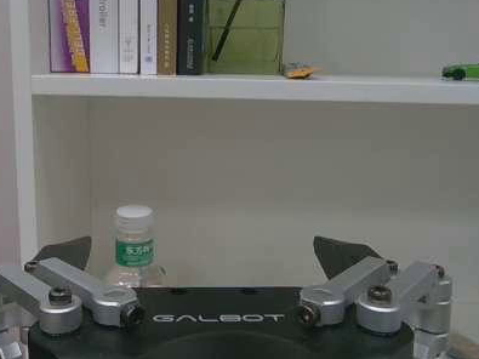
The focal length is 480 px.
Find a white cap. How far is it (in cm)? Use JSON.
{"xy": [132, 217], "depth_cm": 49.7}
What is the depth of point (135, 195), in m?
0.722
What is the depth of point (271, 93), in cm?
44.8
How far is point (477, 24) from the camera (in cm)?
65.9
